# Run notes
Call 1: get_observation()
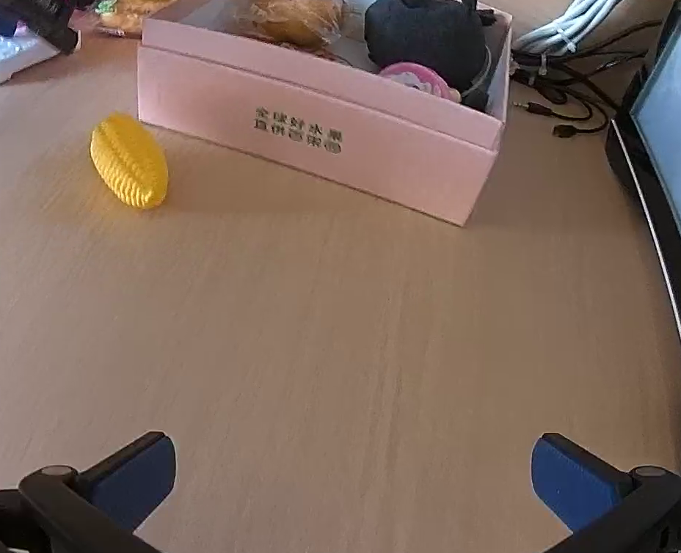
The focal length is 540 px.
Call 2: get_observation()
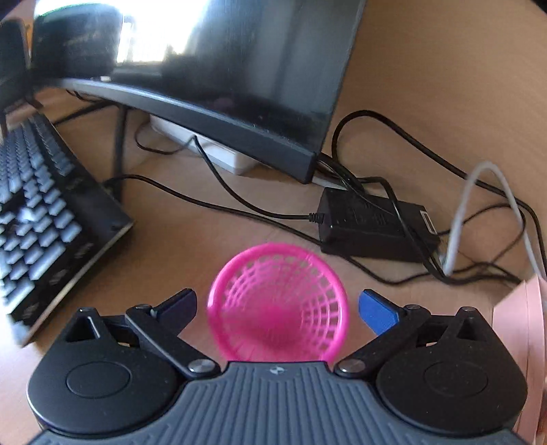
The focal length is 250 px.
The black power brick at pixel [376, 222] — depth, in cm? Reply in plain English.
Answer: The black power brick at pixel [376, 222] has a depth from the camera of 19.5 cm.
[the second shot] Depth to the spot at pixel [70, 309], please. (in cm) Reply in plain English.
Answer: Looking through the camera, the spot at pixel [70, 309] is about 12.8 cm away.
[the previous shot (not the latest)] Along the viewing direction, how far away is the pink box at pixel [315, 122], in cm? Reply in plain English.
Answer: From the lens, the pink box at pixel [315, 122] is about 27.7 cm away.
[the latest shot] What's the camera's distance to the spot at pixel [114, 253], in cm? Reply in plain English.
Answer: The estimated depth of the spot at pixel [114, 253] from the camera is 16.3 cm.
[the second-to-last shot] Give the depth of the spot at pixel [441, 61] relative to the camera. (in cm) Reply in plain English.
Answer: The spot at pixel [441, 61] has a depth from the camera of 35.4 cm.
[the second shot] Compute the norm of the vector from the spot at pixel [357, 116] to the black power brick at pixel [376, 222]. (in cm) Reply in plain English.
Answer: From the spot at pixel [357, 116] to the black power brick at pixel [376, 222] it is 12.1 cm.
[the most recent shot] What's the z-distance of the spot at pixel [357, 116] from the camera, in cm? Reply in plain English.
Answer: The spot at pixel [357, 116] lies at roughly 23.6 cm from the camera.
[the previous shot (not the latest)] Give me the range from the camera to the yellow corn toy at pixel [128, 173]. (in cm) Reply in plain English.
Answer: The estimated depth of the yellow corn toy at pixel [128, 173] from the camera is 24.5 cm.
